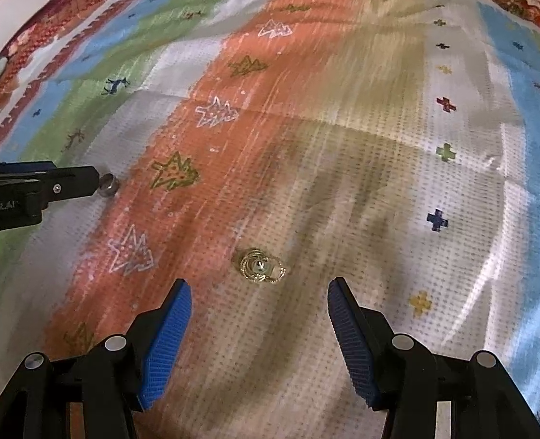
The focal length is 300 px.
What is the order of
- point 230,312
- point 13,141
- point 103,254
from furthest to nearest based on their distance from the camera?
point 13,141 → point 103,254 → point 230,312

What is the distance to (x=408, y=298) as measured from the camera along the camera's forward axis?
160 millimetres

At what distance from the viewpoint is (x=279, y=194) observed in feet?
0.651

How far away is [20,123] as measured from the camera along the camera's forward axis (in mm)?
292

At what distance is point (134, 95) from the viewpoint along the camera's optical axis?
26.4cm

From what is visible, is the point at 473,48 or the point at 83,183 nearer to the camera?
the point at 83,183

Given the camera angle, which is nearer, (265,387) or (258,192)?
(265,387)

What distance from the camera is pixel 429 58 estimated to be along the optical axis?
0.243 meters

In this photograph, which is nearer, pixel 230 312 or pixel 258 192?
pixel 230 312

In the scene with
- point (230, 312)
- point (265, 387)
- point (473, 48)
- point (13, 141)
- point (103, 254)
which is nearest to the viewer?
point (265, 387)

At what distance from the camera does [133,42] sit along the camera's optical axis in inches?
12.50

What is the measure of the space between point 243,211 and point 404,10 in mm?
348

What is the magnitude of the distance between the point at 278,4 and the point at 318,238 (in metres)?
0.323

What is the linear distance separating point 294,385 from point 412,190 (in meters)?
0.145

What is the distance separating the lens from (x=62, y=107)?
280 mm

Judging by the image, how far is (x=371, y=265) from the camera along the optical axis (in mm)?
171

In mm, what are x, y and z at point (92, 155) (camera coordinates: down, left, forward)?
(-58, 164, 234)

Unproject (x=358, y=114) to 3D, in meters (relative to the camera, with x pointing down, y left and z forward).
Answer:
(-0.083, -0.071, 0.218)

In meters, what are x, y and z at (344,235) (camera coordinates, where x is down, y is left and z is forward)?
(0.010, -0.047, 0.181)

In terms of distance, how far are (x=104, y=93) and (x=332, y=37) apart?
0.260 meters

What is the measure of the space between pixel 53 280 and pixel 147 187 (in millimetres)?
109

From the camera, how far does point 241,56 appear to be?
271 millimetres

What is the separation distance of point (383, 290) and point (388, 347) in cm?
9.7
